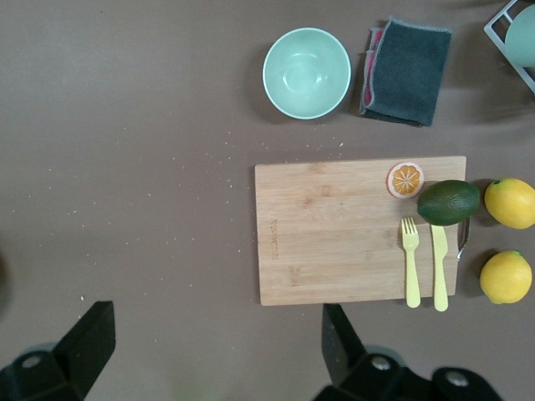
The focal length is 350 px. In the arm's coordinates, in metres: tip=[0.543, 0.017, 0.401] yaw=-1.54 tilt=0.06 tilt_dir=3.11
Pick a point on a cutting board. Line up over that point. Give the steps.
Cutting board: at (329, 216)
Where the gripper would land: (236, 176)
Error right in the image ≈ 0.146 m
Error up in the image ≈ -0.063 m
Image right, in the arm's axes = (cos(yaw), sin(yaw)) = (cos(-1.54), sin(-1.54)) = (0.031, -1.000)
Image up, in the arm's axes = (-sin(yaw), cos(yaw)) = (1.000, 0.031)
Move = error right × image right + error up × image up = 0.146 × (0.031, -1.000) + (-0.063) × (1.000, 0.031) = (-0.058, -0.148) m
Target = tip + move = (0.543, 0.017) + (-0.058, -0.148) = (0.485, -0.131) m
Length of the move = √((-0.058)² + (-0.148)²) = 0.159 m
Already lined up (within 0.02 m)? 0.159 ≥ 0.02, so no
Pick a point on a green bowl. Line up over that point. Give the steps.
Green bowl: at (307, 67)
Where the gripper would land: (236, 176)
Error right in the image ≈ 0.104 m
Error up in the image ≈ 0.163 m
Image right, in the arm's axes = (cos(yaw), sin(yaw)) = (cos(-1.54), sin(-1.54)) = (0.031, -1.000)
Image up, in the arm's axes = (-sin(yaw), cos(yaw)) = (1.000, 0.031)
Move = error right × image right + error up × image up = 0.104 × (0.031, -1.000) + 0.163 × (1.000, 0.031) = (0.166, -0.099) m
Target = tip + move = (0.543, 0.017) + (0.166, -0.099) = (0.709, -0.082) m
Length of the move = √(0.166² + (-0.099)²) = 0.193 m
Already lined up (within 0.02 m)? 0.193 ≥ 0.02, so no
